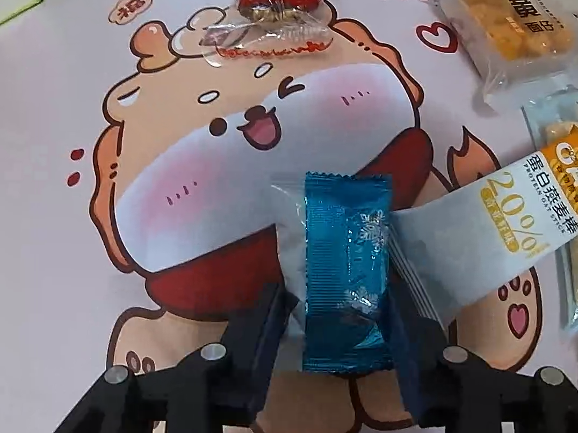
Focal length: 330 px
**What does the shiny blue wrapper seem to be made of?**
It seems to be made of foil or shiny plastic film.

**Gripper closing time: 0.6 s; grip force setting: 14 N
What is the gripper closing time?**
0.6 s

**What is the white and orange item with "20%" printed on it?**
A protein oat stick packet

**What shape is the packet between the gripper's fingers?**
It is roughly rectangular.

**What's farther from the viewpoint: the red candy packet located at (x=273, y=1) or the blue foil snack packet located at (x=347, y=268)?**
the red candy packet

